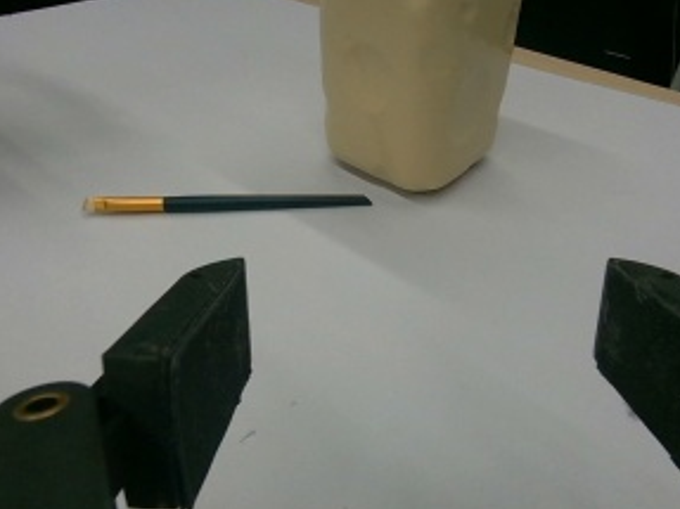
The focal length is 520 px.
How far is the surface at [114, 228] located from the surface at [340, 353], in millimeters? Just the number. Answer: 140
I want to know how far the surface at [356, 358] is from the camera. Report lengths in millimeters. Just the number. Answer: 203
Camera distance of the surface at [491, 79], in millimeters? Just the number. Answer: 264
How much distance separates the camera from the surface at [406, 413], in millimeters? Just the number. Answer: 184
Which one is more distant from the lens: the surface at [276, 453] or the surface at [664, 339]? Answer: surface at [276, 453]
